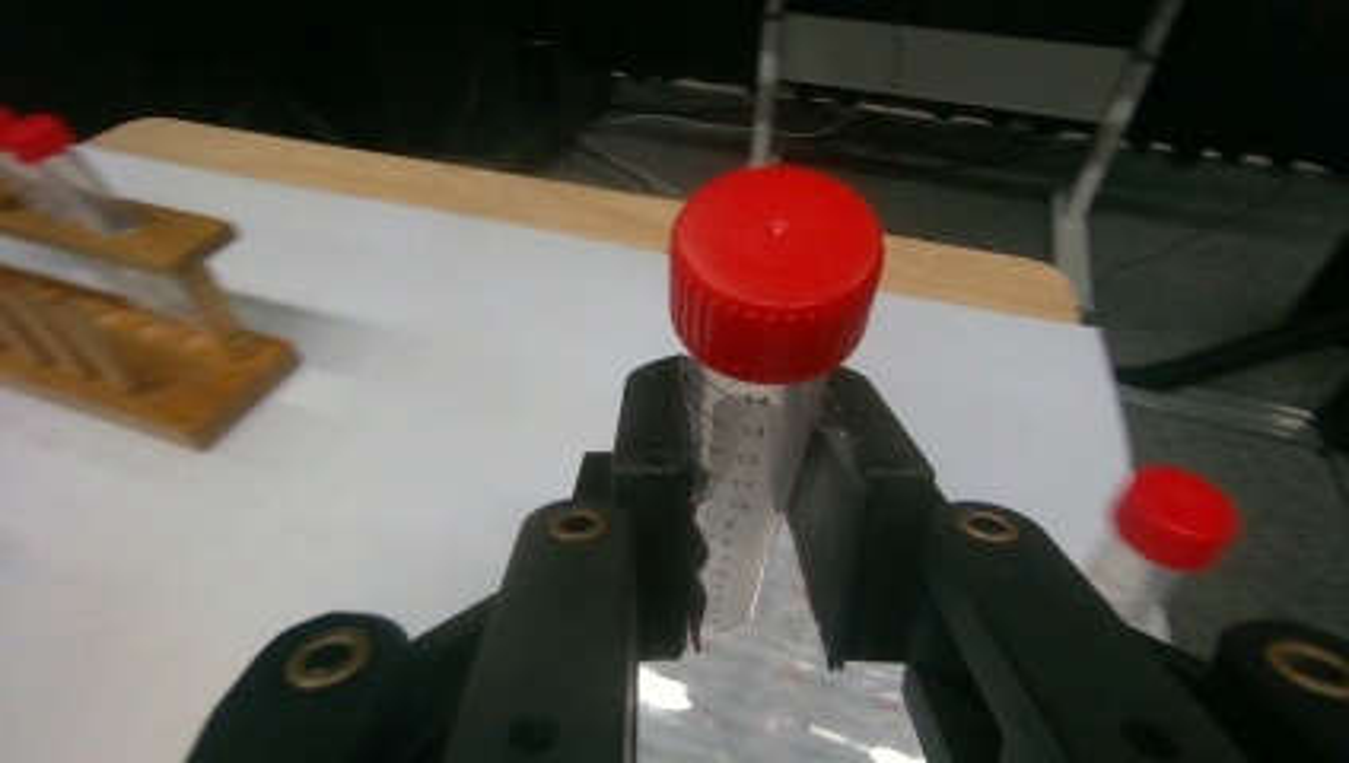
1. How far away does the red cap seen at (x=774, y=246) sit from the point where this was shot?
5.7 centimeters
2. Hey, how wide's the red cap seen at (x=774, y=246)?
1.7 centimeters
